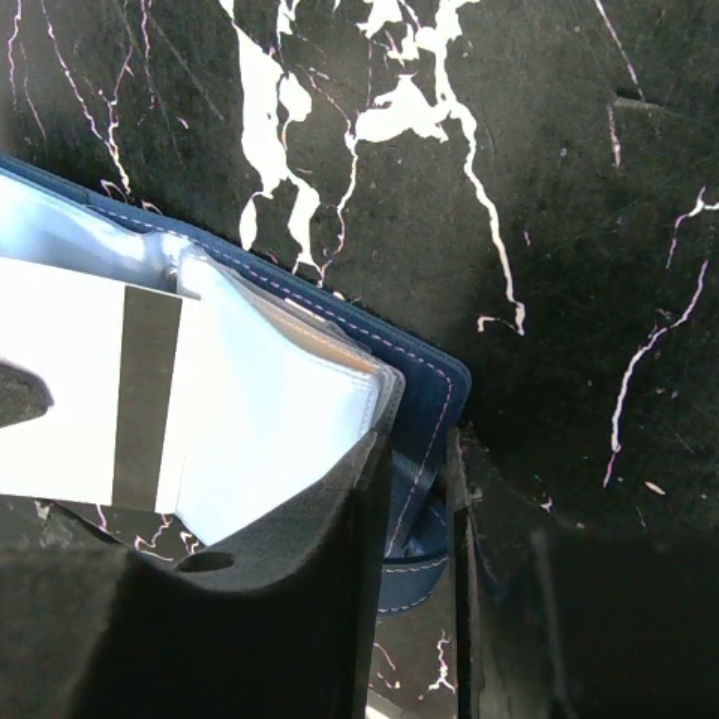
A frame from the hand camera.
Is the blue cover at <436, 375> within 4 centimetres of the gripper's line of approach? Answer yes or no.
yes
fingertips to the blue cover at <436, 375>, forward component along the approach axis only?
0.7 centimetres
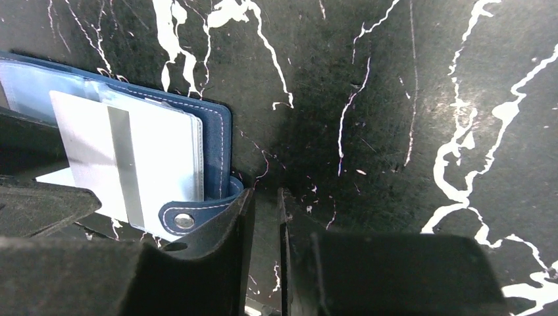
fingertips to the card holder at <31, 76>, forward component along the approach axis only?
6.0 centimetres
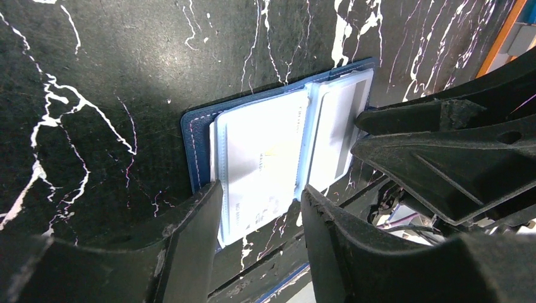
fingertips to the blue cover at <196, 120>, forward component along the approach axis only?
1.0 centimetres
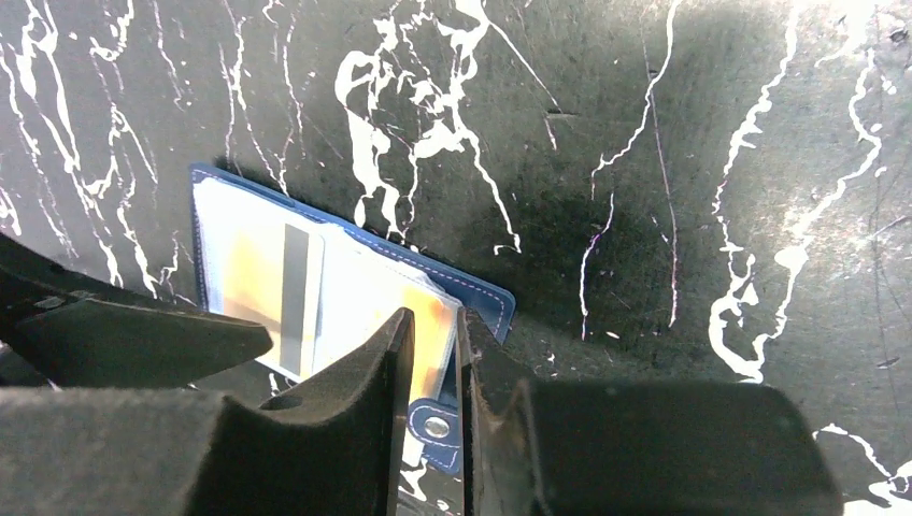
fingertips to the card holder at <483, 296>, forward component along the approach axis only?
2.0 centimetres
